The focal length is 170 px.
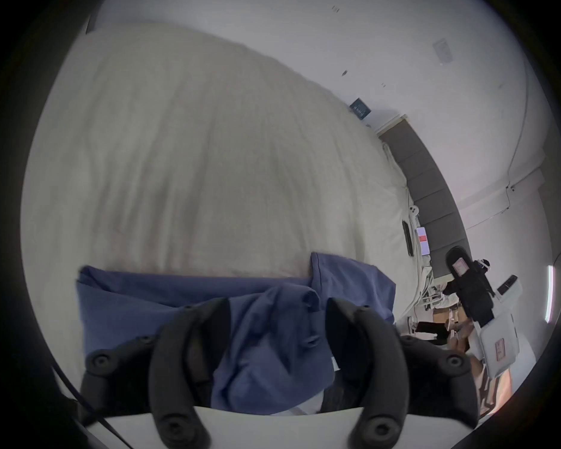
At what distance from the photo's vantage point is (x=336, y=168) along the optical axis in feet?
1.25

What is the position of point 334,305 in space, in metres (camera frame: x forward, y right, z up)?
(0.097, 0.034, -0.052)

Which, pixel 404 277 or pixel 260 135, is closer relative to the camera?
pixel 260 135

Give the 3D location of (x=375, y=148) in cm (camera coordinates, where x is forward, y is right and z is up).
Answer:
(77.2, 51.3, 41.2)

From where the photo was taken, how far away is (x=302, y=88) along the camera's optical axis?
0.52m

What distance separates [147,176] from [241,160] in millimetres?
123

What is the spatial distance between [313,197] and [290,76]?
0.62m

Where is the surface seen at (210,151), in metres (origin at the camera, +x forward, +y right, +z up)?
(0.190, -0.088, 0.092)

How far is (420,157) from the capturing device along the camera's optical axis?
2.669ft

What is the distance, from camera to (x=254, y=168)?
226mm

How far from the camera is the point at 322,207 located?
0.29 meters

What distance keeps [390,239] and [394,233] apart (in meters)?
0.07

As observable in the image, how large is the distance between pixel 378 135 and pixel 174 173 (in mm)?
1458

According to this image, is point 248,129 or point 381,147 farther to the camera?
point 381,147

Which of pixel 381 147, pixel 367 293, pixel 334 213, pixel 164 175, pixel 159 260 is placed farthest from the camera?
pixel 381 147

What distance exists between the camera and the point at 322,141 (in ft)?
1.29

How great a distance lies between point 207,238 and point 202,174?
0.246 feet

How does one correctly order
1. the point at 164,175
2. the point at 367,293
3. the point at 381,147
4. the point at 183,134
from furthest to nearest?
the point at 381,147 > the point at 367,293 > the point at 183,134 > the point at 164,175

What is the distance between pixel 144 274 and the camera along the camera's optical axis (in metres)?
0.11

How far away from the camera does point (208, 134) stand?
196 mm

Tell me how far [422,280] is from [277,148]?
33.56 inches

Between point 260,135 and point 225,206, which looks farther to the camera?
point 260,135

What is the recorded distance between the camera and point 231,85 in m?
0.26
